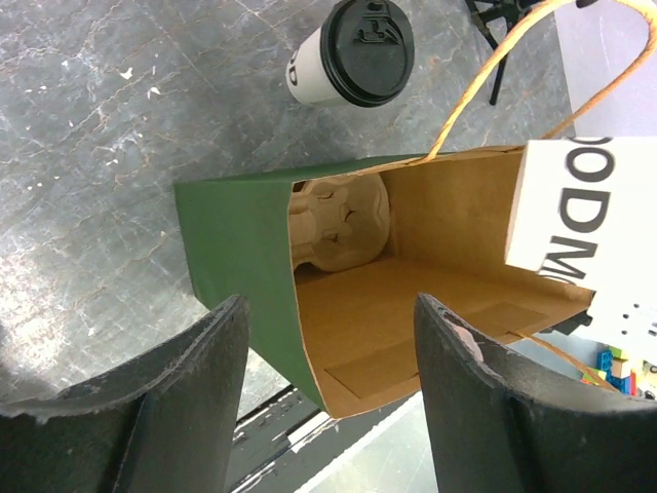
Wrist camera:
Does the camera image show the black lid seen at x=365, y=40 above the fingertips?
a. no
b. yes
b.

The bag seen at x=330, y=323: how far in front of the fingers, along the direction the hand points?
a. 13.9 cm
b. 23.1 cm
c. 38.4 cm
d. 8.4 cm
d.

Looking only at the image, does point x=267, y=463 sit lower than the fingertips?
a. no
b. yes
b.

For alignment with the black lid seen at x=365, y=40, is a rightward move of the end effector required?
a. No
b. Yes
b.

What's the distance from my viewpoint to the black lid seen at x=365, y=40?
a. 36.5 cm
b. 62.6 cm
a.

